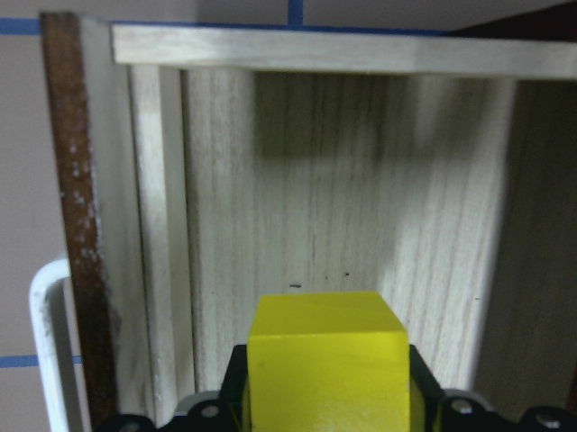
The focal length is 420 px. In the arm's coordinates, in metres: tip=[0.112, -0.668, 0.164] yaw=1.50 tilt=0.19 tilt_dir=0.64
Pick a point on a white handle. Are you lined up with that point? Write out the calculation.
White handle: at (40, 341)
Going straight down, the gripper lands at: (323, 367)
Gap right in the image ≈ -0.106 m
Gap up in the image ≈ 0.013 m
Image right, in the arm's axes = (cos(yaw), sin(yaw)) = (cos(1.50), sin(1.50)) = (0.071, 0.997)
Image up, in the arm's axes = (-sin(yaw), cos(yaw)) = (-0.997, 0.071)
Move = gap right · image right + gap up · image up = -0.106 · (0.071, 0.997) + 0.013 · (-0.997, 0.071) = (-0.020, -0.105) m
Goal = tip + move = (0.112, -0.668) + (-0.020, -0.105) = (0.092, -0.773) m
Distance to move = √((-0.020)² + (-0.105)²) = 0.107 m
Lined up (within 0.02 m)? 0.107 ≥ 0.02, so no
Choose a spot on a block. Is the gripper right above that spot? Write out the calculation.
Block: at (326, 360)
Going straight down, the gripper lands at: (323, 367)
Gap right in the image ≈ -0.003 m
Gap up in the image ≈ 0.018 m
Image right, in the arm's axes = (cos(yaw), sin(yaw)) = (cos(1.50), sin(1.50)) = (0.071, 0.997)
Image up, in the arm's axes = (-sin(yaw), cos(yaw)) = (-0.997, 0.071)
Move = gap right · image right + gap up · image up = -0.003 · (0.071, 0.997) + 0.018 · (-0.997, 0.071) = (-0.018, -0.002) m
Goal = tip + move = (0.112, -0.668) + (-0.018, -0.002) = (0.094, -0.670) m
Distance to move = √((-0.018)² + (-0.002)²) = 0.018 m
Lined up (within 0.02 m)? 0.018 < 0.02, so yes
